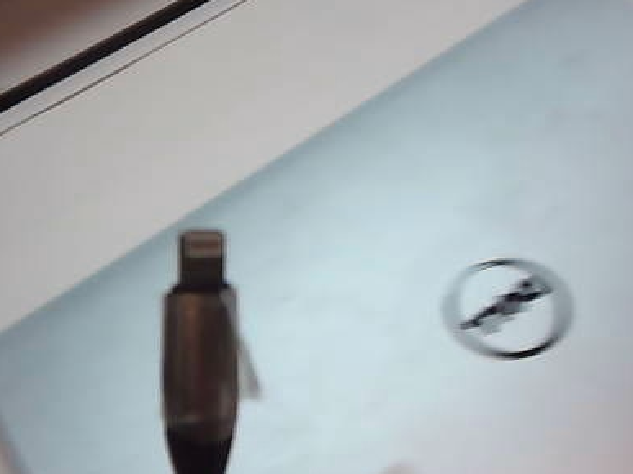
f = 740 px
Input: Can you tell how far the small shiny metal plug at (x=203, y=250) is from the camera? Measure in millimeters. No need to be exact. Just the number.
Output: 93
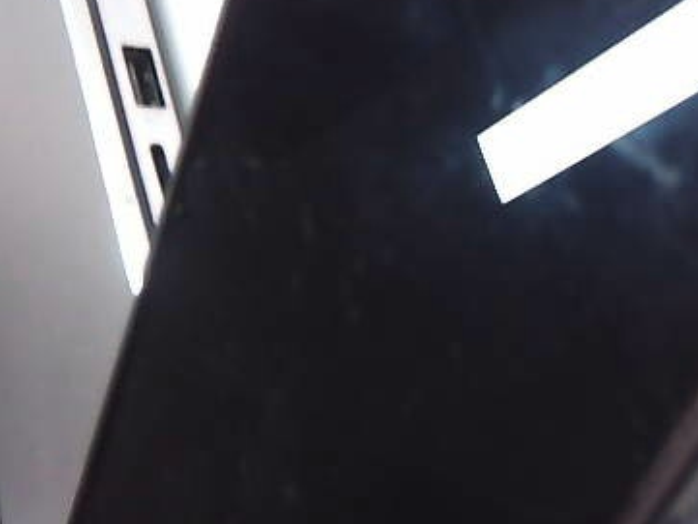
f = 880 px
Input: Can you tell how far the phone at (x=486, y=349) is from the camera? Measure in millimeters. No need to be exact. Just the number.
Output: 86
